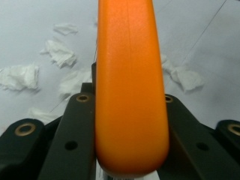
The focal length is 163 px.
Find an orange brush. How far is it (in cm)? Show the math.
Position in the image: (130, 86)
Edges: (95, 88), (163, 88)
Span in the image = 163 − 95 = 68 px
Real span ≈ 2.9 cm
Distance from the camera = focal length × real span ÷ span in the image = 163 × 2.9 ÷ 68 = 7.0 cm
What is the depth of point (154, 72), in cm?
6.9
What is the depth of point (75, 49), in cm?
25.3
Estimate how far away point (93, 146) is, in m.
0.057
